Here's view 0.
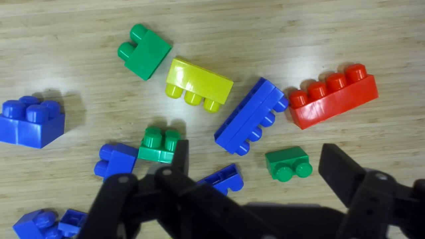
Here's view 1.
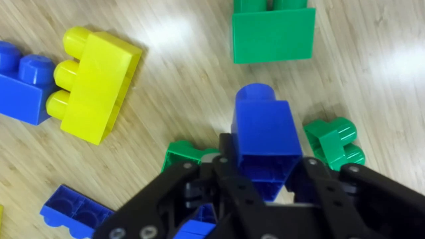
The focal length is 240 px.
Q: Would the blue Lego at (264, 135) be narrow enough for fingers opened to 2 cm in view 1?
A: No
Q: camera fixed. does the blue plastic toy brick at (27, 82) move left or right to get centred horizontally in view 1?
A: Right
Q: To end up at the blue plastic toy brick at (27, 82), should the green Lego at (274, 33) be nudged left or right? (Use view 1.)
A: Left
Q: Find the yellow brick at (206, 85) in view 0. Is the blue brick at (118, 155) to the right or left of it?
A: Left
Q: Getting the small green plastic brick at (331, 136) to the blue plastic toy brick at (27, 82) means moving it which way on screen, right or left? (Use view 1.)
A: Left
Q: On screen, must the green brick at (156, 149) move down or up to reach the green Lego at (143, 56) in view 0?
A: Up
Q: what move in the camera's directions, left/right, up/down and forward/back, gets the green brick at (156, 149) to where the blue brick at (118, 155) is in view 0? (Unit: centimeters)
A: 6.8 cm to the left, then 1.4 cm down, then 3.0 cm forward
